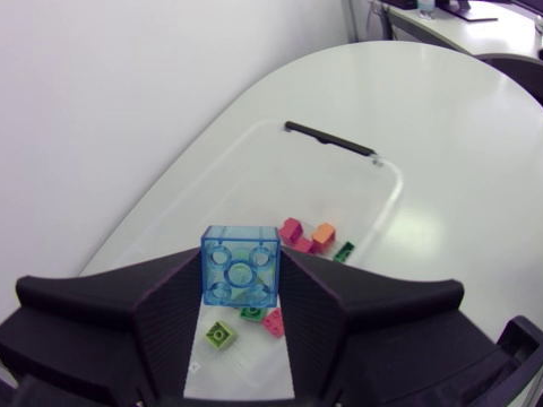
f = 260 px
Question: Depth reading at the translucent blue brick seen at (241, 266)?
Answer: about 10 cm

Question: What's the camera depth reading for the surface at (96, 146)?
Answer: about 43 cm

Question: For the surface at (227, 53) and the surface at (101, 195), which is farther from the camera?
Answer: the surface at (227, 53)

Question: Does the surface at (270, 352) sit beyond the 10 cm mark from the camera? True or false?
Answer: true

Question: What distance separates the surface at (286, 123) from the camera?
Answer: about 27 cm

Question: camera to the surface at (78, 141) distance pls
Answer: about 39 cm

